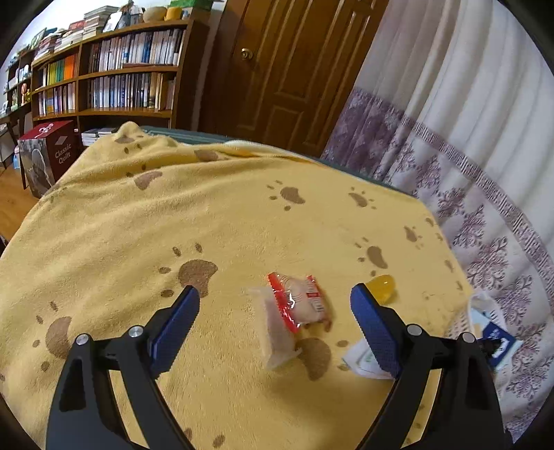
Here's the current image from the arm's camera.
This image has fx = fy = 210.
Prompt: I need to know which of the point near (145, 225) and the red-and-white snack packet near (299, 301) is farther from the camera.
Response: the point near (145, 225)

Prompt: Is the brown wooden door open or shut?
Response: Shut

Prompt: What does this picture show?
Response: Two black gripper fingers reach over a yellow, brown-spotted cloth with a few small items on it, in a room with a bookshelf, a wooden door and a patterned curtain.

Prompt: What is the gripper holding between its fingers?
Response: Nothing

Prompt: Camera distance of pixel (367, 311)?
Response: roughly 9.0 cm

